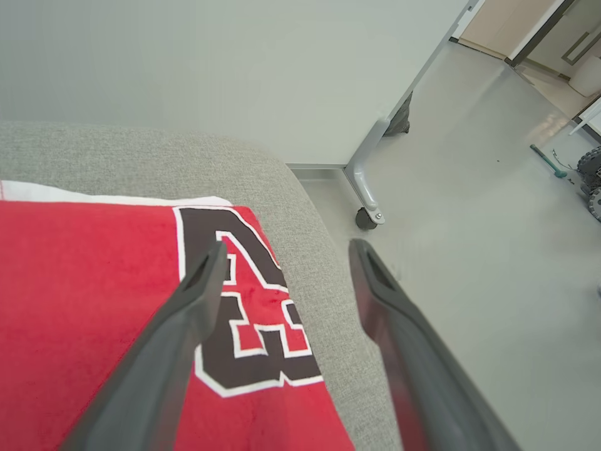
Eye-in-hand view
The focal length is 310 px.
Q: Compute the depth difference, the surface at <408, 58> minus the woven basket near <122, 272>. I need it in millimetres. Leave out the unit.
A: no woven basket in this image
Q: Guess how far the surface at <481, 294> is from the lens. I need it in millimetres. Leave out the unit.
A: 956
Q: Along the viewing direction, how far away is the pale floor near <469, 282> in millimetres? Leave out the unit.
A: 970
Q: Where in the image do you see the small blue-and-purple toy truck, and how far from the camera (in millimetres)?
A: no small blue-and-purple toy truck visible
